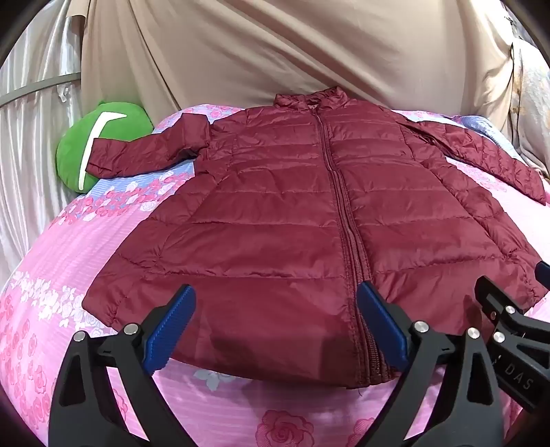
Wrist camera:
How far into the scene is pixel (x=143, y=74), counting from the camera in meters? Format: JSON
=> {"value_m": 0.455}
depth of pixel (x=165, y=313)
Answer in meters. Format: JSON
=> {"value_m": 0.080}
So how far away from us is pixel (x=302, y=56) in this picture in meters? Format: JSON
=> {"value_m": 0.429}
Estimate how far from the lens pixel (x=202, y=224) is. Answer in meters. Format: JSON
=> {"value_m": 0.228}
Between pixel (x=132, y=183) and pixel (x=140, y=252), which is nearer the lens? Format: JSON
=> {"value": "pixel (x=140, y=252)"}
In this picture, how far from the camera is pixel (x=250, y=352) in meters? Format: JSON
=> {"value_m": 0.112}
